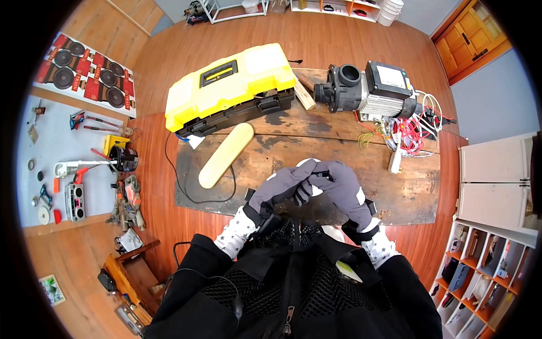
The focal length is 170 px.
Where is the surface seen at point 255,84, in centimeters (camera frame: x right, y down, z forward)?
(-6.2, -22.5, 38.9)

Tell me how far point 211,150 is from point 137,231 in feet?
6.240

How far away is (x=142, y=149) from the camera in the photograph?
5.067 ft

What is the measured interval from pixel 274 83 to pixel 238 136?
26.5 centimetres

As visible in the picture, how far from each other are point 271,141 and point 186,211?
1318mm

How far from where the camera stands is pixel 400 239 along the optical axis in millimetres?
1314

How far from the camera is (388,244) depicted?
1.069 ft

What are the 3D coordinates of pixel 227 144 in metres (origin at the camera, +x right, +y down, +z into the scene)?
(-0.193, -0.113, 0.609)

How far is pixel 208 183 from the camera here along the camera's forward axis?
2.025 ft

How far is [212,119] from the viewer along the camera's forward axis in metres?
0.482

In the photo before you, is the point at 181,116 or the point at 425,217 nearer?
the point at 181,116

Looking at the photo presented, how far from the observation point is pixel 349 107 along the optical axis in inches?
17.73

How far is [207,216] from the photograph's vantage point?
4.802ft

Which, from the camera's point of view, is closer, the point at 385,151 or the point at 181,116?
the point at 181,116

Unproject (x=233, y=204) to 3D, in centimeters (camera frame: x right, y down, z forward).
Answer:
(-17.2, 10.8, 61.8)

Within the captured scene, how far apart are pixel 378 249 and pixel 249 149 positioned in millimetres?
516

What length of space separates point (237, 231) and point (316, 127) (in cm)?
43.8

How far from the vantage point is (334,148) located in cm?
59.1

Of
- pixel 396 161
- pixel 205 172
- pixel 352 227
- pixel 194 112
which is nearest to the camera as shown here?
pixel 352 227

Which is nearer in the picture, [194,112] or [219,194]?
[194,112]

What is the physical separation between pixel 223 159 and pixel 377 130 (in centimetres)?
59.0

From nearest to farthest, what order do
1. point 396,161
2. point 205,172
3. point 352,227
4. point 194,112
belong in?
point 352,227 → point 194,112 → point 396,161 → point 205,172

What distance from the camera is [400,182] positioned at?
0.566 metres
